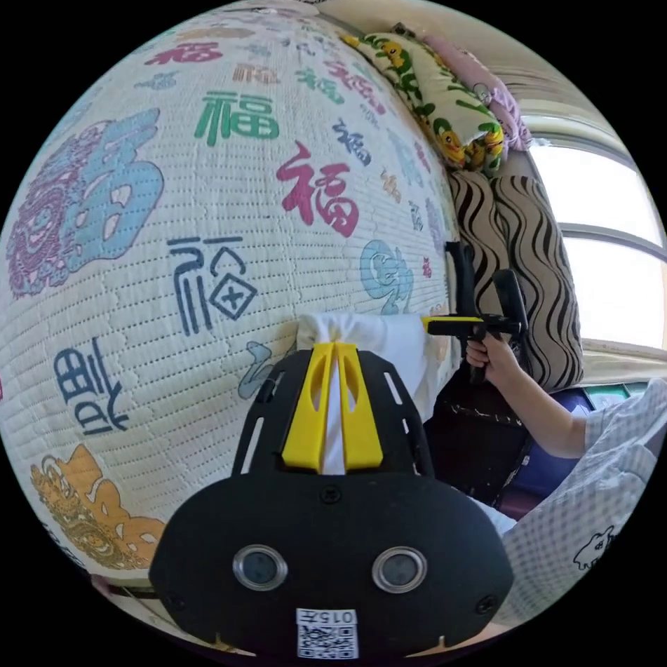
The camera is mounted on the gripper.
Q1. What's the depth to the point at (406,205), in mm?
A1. The depth at the point at (406,205) is 298 millimeters.

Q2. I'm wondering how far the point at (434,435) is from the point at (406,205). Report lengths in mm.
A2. Straight-line distance, the point at (406,205) to the point at (434,435): 711 millimeters.

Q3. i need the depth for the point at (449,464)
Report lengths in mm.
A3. The range from the camera to the point at (449,464) is 549 millimeters.

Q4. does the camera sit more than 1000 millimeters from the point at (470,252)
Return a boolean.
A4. false

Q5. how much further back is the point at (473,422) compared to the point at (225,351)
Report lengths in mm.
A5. In this image, the point at (473,422) is behind the point at (225,351) by roughly 400 millimeters.

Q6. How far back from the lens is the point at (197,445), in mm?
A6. Along the camera's viewing axis, the point at (197,445) is 110 millimeters out.

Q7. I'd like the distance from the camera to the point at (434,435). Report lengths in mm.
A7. The picture puts the point at (434,435) at a depth of 598 millimeters.

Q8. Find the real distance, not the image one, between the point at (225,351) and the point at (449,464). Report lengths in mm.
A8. A string stretched from the point at (225,351) to the point at (449,464) would measure 809 millimeters.

